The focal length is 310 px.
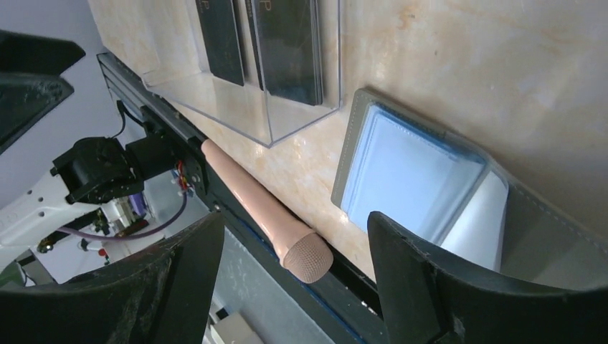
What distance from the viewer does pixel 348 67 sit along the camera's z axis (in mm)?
192

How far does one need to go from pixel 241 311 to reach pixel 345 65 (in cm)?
60.0

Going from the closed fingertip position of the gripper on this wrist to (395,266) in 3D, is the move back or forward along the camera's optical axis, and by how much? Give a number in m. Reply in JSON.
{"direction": "back", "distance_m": 0.042}

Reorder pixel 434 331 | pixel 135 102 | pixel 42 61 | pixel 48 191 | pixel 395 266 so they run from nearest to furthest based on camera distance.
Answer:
1. pixel 434 331
2. pixel 395 266
3. pixel 42 61
4. pixel 48 191
5. pixel 135 102

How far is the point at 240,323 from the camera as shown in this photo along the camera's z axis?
25.65 inches

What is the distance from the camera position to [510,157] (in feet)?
0.480

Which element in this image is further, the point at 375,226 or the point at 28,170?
the point at 28,170

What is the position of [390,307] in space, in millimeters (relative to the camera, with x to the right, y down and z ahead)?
(32, 49, 113)

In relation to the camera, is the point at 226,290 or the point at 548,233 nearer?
the point at 548,233

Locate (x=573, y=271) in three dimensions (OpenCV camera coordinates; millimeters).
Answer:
(127, 46, 145)

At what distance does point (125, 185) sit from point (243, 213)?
0.173 metres

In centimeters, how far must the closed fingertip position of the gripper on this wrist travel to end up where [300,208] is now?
16.1

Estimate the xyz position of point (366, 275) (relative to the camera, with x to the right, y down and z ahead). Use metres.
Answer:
(0.056, 0.091, 0.276)

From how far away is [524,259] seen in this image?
15.4 centimetres

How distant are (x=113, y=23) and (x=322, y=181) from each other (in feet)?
1.461

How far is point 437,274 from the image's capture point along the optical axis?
0.078 metres

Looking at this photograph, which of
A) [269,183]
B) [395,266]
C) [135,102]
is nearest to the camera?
[395,266]

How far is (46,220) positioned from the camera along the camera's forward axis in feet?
1.333

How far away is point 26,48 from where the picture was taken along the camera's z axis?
22.6 cm

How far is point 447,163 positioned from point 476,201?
0.025m

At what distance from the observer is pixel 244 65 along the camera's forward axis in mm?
271

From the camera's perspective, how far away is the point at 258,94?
0.902 ft

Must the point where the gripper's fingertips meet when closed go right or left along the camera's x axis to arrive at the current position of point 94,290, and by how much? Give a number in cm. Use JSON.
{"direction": "left", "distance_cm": 3.6}

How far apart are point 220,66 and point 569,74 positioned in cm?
26.2

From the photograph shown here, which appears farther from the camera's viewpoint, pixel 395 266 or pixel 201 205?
pixel 201 205

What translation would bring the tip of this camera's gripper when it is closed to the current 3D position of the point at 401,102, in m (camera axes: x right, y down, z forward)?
(0.059, -0.061, 0.026)

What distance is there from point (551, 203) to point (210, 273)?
154mm
